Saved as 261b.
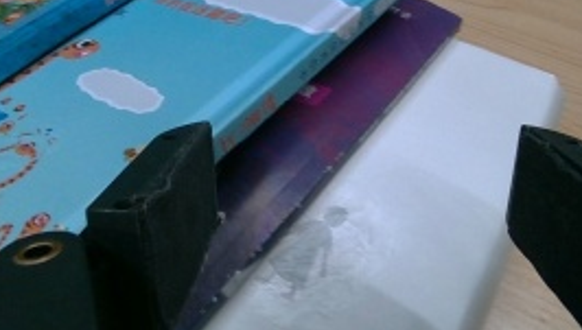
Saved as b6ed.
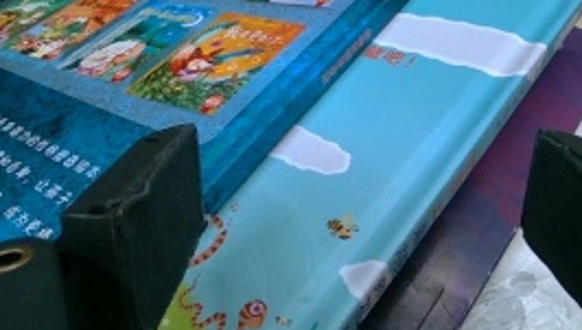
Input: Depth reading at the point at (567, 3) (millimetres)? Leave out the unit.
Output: 150
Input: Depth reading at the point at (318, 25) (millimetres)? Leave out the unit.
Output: 167
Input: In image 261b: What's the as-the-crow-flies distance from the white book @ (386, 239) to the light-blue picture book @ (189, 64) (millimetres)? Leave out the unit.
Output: 81
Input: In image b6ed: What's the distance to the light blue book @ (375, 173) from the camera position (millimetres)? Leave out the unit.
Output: 120
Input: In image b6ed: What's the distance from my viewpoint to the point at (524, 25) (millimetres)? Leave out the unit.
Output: 146
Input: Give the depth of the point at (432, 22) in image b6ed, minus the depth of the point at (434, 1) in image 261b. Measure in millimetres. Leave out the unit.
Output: -114
